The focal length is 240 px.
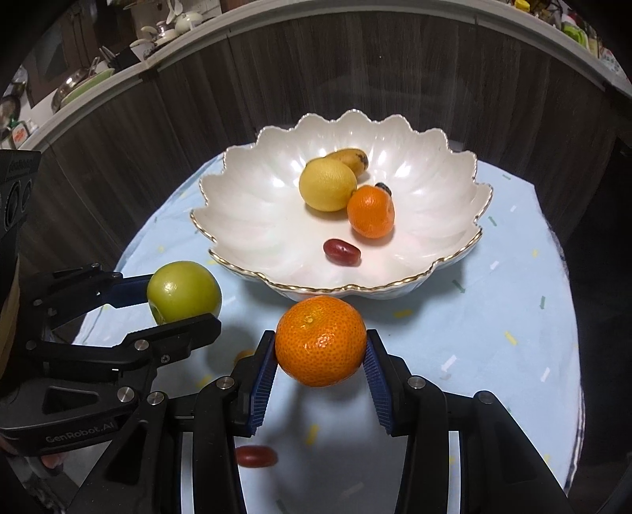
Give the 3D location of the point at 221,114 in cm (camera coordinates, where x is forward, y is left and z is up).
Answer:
(59.7, 30.4, 49.1)

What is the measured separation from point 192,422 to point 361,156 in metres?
0.280

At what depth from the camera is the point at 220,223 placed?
0.700 ft

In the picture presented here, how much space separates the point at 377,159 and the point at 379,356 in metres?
0.267

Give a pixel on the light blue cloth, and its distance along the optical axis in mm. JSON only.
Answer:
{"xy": [494, 336], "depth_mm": 154}

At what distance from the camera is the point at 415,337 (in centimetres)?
16.9

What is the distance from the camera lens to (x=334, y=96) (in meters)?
0.472

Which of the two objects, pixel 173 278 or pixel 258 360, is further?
pixel 173 278

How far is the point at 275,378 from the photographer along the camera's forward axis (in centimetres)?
16.6

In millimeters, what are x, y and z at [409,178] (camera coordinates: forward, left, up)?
(262, -108, 112)

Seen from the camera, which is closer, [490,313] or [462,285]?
[490,313]

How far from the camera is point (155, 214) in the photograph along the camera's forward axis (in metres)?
0.302

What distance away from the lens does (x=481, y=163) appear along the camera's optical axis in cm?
29.1

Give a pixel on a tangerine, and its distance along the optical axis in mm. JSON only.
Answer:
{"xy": [321, 340], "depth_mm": 97}

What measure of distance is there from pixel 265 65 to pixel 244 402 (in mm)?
682

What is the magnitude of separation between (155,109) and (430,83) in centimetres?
86.7

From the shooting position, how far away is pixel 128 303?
11.9 centimetres

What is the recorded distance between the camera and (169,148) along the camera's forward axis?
0.707 m

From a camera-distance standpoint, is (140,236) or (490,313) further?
(140,236)
